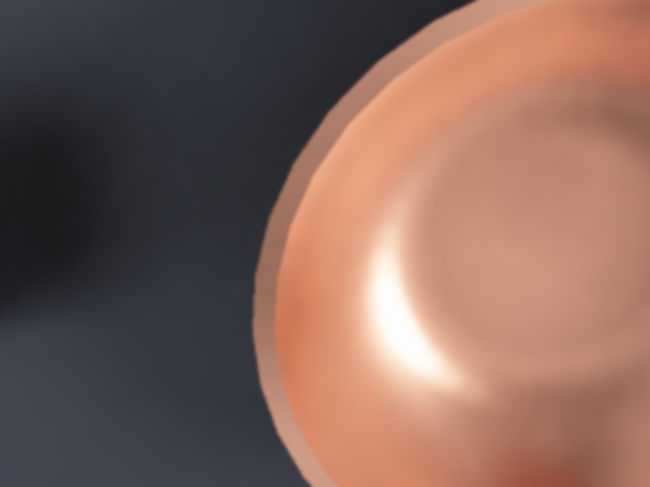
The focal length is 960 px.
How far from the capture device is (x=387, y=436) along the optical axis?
15.5 centimetres

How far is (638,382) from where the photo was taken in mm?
164

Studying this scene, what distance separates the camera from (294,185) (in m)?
0.12

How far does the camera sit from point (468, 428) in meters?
0.16

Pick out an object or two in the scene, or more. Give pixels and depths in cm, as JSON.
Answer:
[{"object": "bowl", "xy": [597, 273], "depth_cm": 15.9}]

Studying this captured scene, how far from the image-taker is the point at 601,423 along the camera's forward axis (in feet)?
0.54
